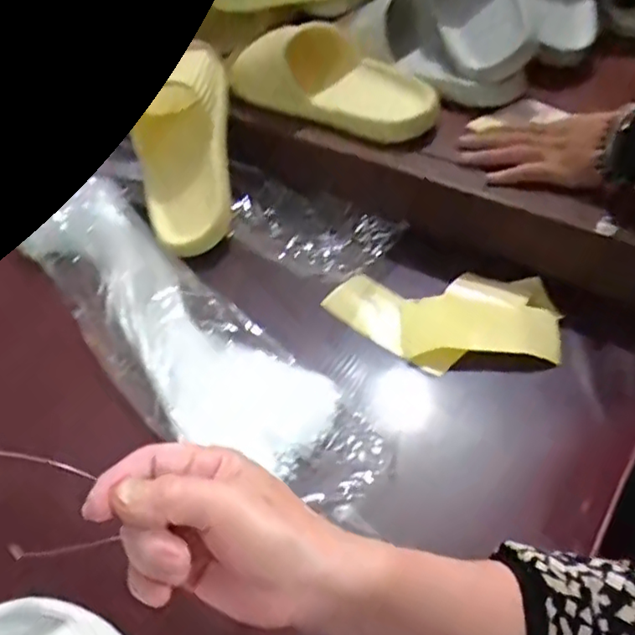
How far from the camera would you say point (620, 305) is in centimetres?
57.0

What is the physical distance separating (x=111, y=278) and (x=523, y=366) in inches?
15.23

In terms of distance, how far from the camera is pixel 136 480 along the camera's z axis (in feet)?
0.974

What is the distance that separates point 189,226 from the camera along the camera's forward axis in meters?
0.629

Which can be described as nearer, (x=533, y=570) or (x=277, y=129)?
(x=533, y=570)

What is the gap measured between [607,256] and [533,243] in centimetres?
6.4

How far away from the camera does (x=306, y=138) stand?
643mm

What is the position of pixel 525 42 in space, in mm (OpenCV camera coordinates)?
(197, -261, 584)

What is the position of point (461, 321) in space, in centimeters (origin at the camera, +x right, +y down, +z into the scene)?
(13.0, 0.3, 55.8)

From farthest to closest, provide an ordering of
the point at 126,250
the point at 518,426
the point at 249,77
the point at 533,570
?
the point at 249,77 → the point at 126,250 → the point at 518,426 → the point at 533,570

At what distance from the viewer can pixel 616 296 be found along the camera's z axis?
1.844 ft

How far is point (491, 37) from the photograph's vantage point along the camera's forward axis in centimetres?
60.8

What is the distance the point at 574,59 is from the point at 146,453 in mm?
570

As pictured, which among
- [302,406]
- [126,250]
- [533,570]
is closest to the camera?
[533,570]

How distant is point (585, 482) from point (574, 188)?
0.266m

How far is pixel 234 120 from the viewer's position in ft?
2.228

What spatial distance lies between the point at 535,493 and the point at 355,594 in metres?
0.345

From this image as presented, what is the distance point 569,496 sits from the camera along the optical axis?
0.573 meters

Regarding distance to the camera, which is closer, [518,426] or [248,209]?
[518,426]

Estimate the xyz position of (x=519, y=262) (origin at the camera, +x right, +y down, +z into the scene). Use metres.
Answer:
(0.195, -0.053, 0.593)

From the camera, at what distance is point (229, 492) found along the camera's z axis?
29.2cm

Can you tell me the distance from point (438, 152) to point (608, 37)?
303 millimetres

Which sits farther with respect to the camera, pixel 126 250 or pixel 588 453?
pixel 126 250
